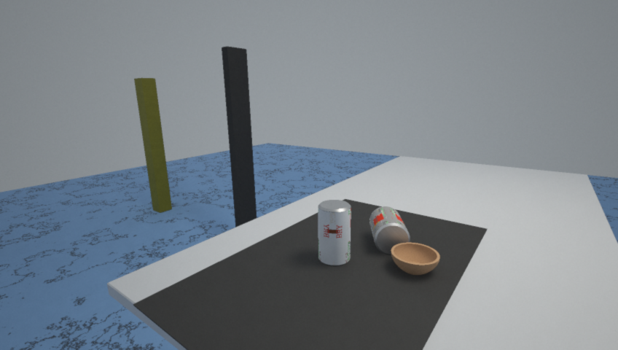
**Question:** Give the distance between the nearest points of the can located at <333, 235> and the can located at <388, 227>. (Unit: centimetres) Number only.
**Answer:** 5.5

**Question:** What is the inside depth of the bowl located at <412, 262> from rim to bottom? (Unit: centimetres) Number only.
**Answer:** 3.1

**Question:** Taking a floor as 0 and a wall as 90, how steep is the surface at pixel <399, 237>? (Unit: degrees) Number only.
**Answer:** 90

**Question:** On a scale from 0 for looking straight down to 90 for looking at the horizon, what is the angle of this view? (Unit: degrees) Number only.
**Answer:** 76

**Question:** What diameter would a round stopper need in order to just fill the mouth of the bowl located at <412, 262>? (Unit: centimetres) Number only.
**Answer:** 8.0

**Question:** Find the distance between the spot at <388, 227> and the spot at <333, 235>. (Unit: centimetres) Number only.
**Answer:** 12.5

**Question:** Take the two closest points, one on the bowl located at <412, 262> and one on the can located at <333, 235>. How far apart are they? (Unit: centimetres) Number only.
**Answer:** 8.1

